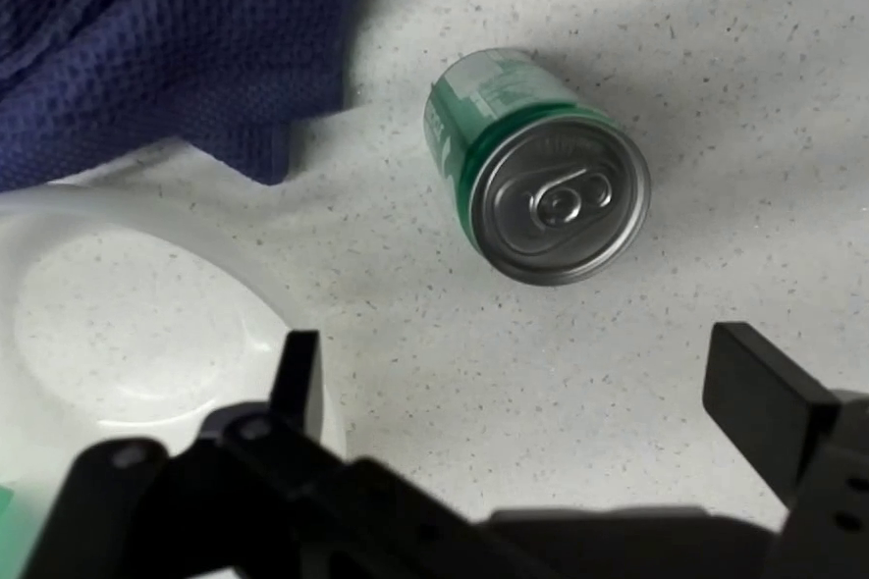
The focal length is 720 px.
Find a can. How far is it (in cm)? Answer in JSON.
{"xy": [541, 163], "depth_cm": 20.2}
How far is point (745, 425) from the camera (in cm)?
14.1
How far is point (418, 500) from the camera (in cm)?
8.8
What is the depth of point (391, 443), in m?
0.38
